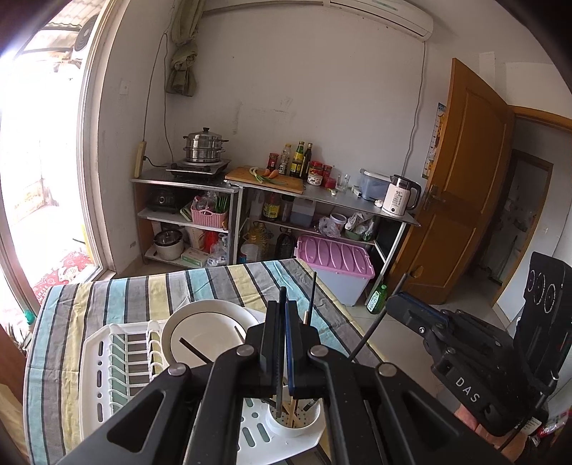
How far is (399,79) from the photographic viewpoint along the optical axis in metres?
1.082

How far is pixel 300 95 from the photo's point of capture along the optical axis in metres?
1.254

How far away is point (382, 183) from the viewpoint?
1295mm

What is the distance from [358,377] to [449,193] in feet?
5.228

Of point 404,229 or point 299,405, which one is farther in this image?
point 404,229

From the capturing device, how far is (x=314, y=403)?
0.781 feet

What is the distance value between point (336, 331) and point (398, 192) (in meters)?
1.010

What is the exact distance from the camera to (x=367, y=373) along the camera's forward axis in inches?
2.66

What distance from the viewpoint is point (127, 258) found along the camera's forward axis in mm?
1263

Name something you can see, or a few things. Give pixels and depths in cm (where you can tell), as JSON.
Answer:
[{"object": "white bowl", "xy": [211, 333], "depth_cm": 31.6}, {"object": "pink-lidded bin", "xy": [334, 264], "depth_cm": 136.5}, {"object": "black chopstick", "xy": [280, 357]}, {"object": "white dish rack", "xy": [107, 364]}, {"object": "striped cloth", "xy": [142, 289], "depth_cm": 41.7}, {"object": "wooden door", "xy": [461, 185], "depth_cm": 109.7}]

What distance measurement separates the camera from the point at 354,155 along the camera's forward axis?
142.8cm

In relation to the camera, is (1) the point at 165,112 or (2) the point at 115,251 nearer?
(2) the point at 115,251

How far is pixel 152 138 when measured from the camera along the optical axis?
45.48 inches

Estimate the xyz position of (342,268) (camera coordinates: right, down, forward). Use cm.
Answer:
(37.1, 11.4, 134.1)

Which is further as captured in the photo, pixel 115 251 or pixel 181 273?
pixel 115 251

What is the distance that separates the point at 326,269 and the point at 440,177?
978 millimetres

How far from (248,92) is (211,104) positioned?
284 mm

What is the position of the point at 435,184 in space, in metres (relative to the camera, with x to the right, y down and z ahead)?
(0.981, -0.427, 1.125)
